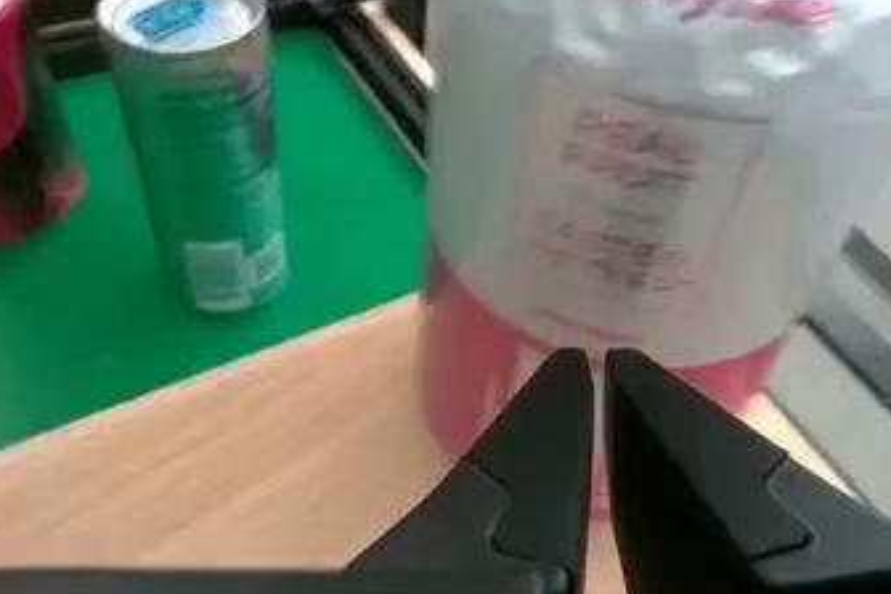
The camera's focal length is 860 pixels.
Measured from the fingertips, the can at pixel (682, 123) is 37 millimetres away.
